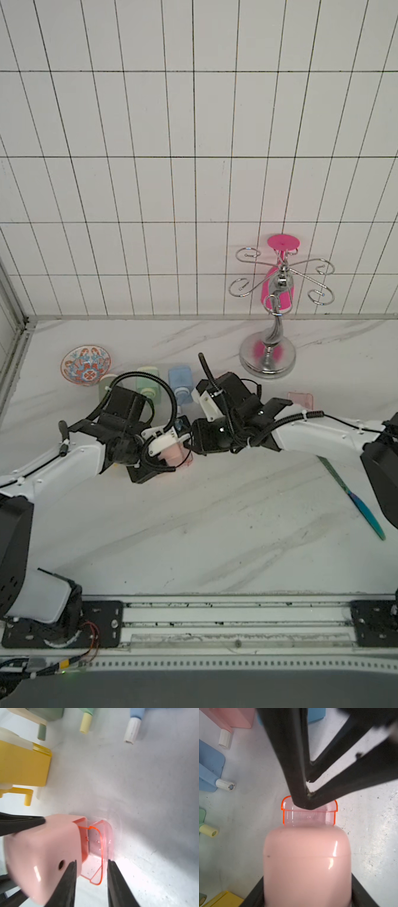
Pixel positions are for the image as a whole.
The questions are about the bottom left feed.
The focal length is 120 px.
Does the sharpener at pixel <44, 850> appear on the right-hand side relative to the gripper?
No
